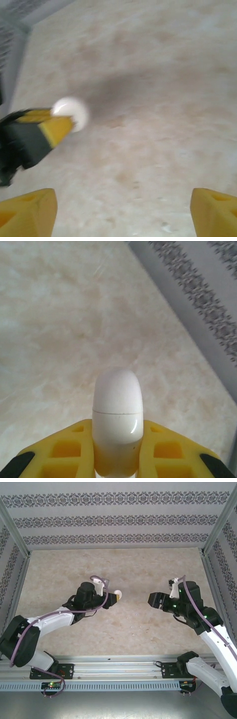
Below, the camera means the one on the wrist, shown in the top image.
Where does the case seen at <71, 112> sit, left or right, with respect to the gripper? Tell me briefly.

Looks like left.

What advance is still needed to bring the fingertips level with the case seen at <71, 112>? No need to be exact. Tell me briefly.

Something like 16 cm.

